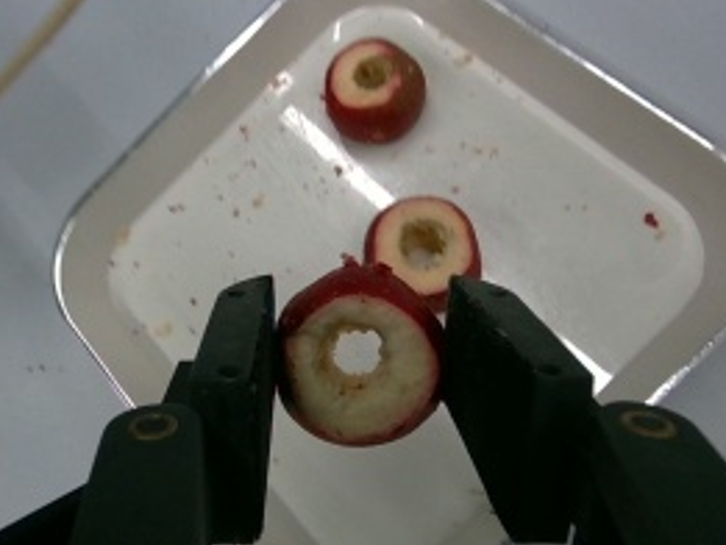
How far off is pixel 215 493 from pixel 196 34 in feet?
0.606

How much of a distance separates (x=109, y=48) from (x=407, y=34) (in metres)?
0.111

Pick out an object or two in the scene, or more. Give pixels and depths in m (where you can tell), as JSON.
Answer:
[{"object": "tray", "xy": [140, 201], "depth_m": 0.192}, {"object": "red slice", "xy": [360, 360]}]

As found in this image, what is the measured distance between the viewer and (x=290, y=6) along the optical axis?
7.38 inches

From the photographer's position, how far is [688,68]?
0.575 ft

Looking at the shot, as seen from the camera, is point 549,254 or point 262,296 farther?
point 549,254

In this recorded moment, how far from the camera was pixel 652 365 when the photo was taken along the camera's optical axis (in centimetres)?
14.7

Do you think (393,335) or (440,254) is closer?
(393,335)

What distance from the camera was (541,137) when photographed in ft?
0.574

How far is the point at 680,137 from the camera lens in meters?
0.153

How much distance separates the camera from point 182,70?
209mm

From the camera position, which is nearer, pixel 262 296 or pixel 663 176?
pixel 262 296

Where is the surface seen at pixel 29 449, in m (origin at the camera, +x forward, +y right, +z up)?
(0.183, -0.107, -0.057)

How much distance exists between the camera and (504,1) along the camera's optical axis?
0.192 m

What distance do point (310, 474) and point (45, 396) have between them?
0.093 meters

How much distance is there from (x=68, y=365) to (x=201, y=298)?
0.170 ft

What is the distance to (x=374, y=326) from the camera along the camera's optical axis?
0.082m

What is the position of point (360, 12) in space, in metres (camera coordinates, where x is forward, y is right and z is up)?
(0.197, -0.001, 0.084)
